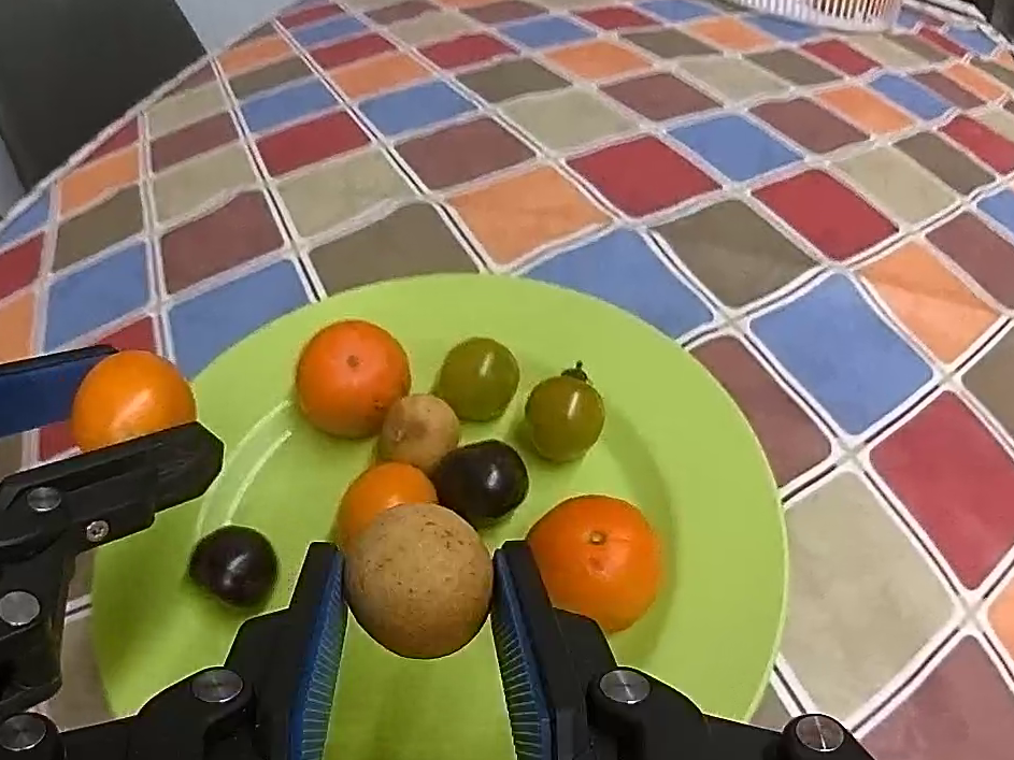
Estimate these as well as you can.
The tan fruit near (417, 575) measures 2.5 cm across.
